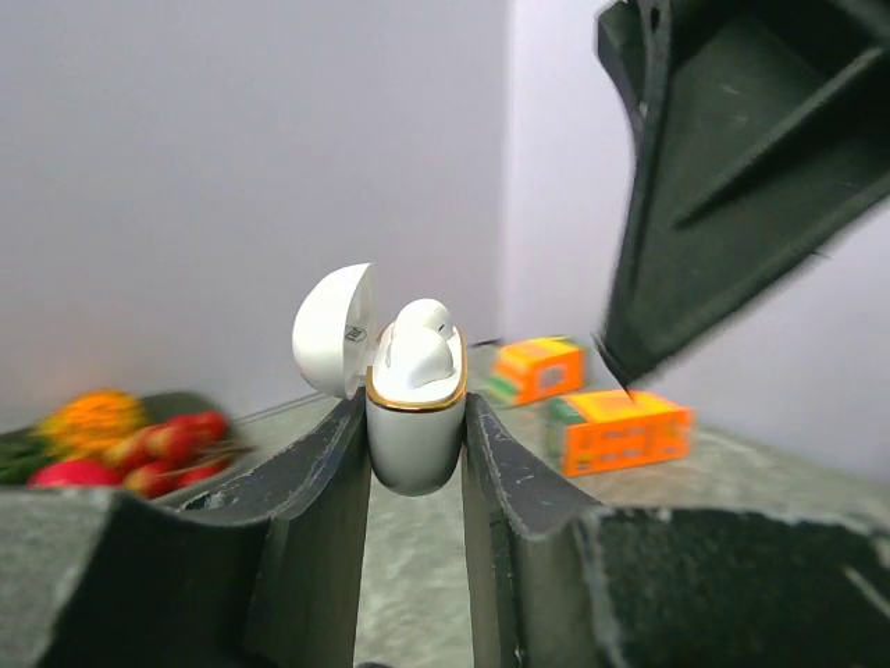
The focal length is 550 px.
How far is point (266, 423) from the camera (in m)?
0.763
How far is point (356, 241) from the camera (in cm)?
83.5
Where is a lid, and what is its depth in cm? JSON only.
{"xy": [335, 319], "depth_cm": 11.4}
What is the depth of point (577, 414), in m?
0.626
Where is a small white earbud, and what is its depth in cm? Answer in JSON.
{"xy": [427, 313], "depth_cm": 12.6}
